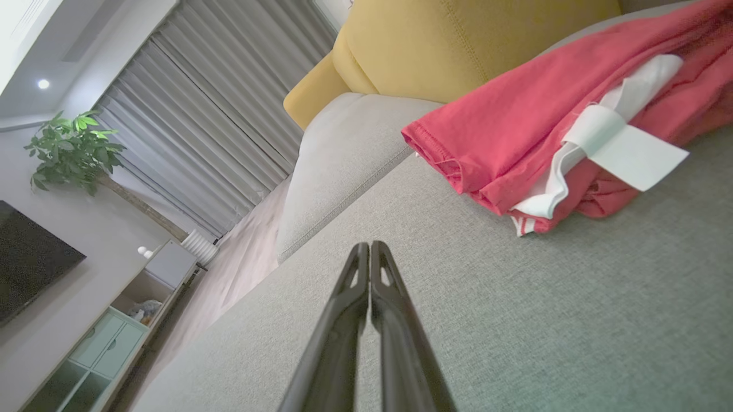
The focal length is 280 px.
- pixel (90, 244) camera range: 243 cm
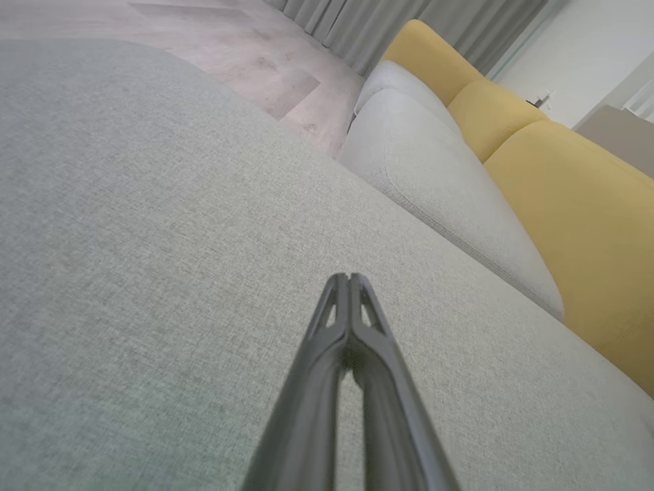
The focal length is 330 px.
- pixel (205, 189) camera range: 22 cm
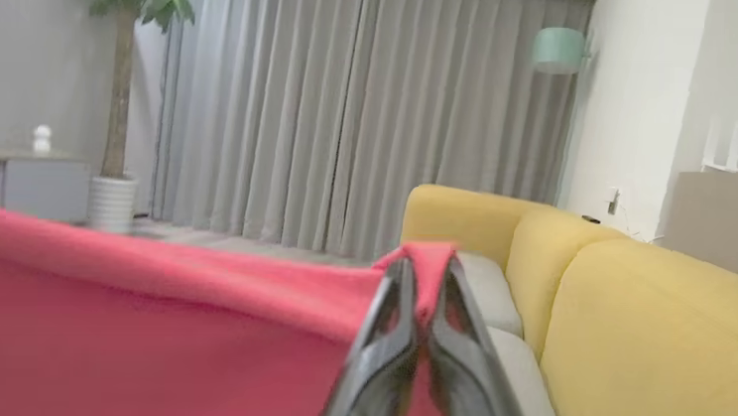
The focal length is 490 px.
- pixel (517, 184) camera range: 335 cm
